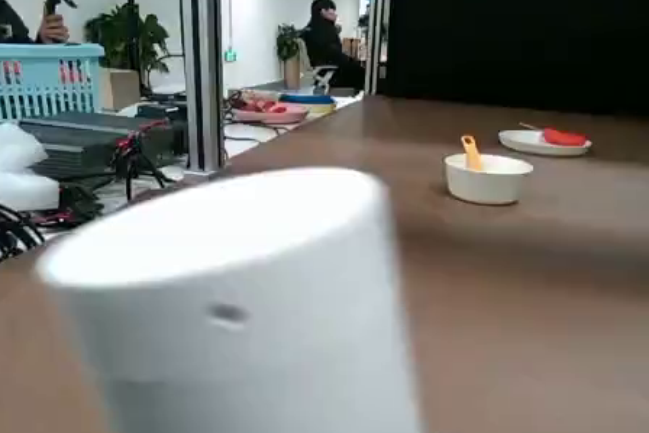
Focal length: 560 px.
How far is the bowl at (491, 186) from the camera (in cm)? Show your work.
Actual size ≈ 9.9 cm
Edges: (447, 178), (522, 181)
Size in pixels = sqrt((522 - 447)^2 + (181 - 178)^2) = 75 px
Depth = focal length * actual size / size in pixels = 560 * 9.9 / 75 = 73.9 cm
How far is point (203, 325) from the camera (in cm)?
9.1
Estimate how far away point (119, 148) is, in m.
0.777
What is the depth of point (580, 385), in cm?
37.0
